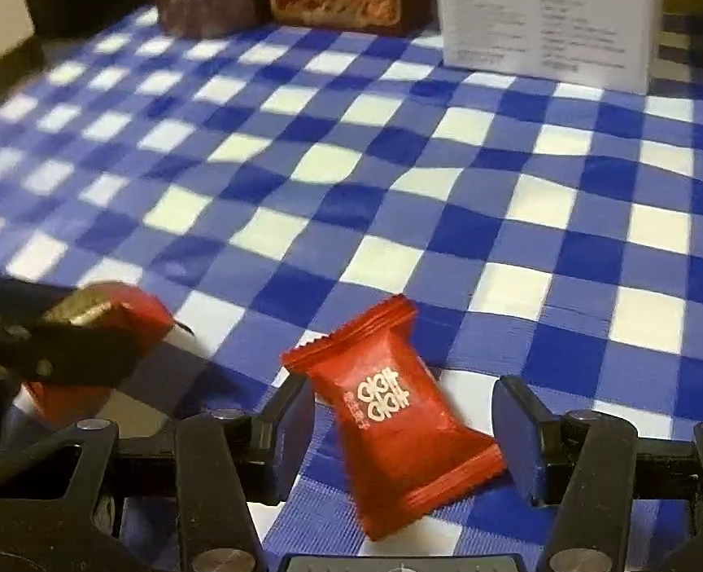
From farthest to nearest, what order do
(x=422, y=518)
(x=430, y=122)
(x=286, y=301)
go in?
(x=430, y=122) > (x=286, y=301) > (x=422, y=518)

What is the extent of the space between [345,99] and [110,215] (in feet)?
0.499

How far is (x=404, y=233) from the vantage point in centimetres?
26.3

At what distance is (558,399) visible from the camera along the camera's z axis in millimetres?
193

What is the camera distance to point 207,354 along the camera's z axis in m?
0.229

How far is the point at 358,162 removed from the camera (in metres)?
0.304

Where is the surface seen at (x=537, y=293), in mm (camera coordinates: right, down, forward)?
(71, 4, 227)

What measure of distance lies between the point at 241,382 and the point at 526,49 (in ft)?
0.848

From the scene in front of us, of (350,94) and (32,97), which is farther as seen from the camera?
(32,97)

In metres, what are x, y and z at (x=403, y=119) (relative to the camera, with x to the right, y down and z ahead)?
(0.029, -0.092, 0.328)

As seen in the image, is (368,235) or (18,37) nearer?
(368,235)

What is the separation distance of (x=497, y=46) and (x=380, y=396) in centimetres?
25.8

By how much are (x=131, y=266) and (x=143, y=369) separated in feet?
0.203

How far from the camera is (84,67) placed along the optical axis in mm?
445

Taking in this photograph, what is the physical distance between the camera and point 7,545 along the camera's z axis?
0.187 feet

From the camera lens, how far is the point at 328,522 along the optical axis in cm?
17.5

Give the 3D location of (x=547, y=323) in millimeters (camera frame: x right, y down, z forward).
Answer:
(72, 14, 216)

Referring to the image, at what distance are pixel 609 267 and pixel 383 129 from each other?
0.488ft

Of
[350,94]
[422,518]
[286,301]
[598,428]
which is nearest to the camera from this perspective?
[598,428]

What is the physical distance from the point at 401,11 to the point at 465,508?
1.110ft

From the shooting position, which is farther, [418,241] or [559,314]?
[418,241]

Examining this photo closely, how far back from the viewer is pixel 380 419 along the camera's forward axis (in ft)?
0.570

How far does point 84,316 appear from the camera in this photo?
0.178 meters
